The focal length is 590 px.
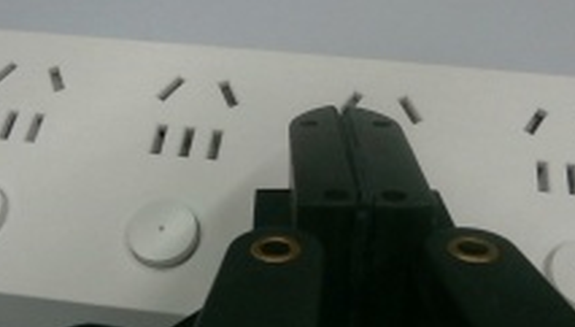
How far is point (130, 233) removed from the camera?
0.118 meters

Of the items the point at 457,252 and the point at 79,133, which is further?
the point at 79,133

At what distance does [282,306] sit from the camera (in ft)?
0.217

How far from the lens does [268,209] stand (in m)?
0.094

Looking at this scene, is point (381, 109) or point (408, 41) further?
point (408, 41)

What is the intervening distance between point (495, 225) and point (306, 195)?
2.10 inches

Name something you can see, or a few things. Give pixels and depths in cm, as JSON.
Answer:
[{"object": "strip", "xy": [63, 179], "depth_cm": 12.7}]

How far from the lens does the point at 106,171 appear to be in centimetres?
12.8

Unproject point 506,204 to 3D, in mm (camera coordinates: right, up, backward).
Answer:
(46, -9, -121)

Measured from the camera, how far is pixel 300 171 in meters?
0.091

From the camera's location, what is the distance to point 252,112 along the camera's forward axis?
0.443 ft

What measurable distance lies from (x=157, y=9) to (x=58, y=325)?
0.356 ft

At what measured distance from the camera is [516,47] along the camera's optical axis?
182 millimetres

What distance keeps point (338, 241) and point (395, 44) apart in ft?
0.376

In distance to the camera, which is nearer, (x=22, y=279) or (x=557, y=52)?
(x=22, y=279)

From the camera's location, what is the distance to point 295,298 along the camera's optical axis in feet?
0.221

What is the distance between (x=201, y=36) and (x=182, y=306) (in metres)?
0.102

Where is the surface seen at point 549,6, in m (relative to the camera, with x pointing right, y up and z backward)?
(0.085, 0.051, -0.191)
